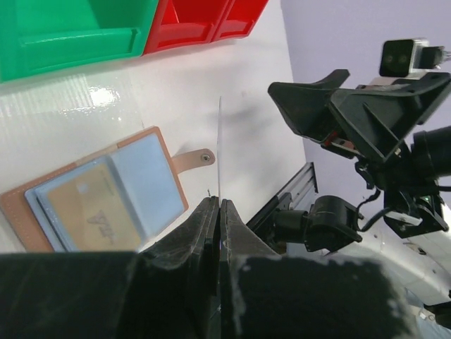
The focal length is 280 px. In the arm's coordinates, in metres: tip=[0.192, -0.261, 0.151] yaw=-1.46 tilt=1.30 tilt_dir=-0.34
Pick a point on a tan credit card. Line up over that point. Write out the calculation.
Tan credit card: at (88, 205)
Where the gripper would land: (82, 205)
Gap right in the image ≈ 0.006 m
Gap up in the image ≈ 0.000 m
Image right, in the arm's axes = (cos(yaw), sin(yaw)) = (cos(-1.46), sin(-1.46)) = (0.111, -0.994)
Image up, in the arm's axes = (-sin(yaw), cos(yaw)) = (0.994, 0.111)
Move = gap right · image right + gap up · image up = 0.006 · (0.111, -0.994) + 0.000 · (0.994, 0.111) = (0.001, -0.006) m
New position = tip + move = (0.192, -0.261) + (0.001, -0.006) = (0.193, -0.267) m
Distance to move = √(0.001² + (-0.006)²) = 0.006 m
Lined up to begin with (within 0.02 m)? 0.006 < 0.02, so yes
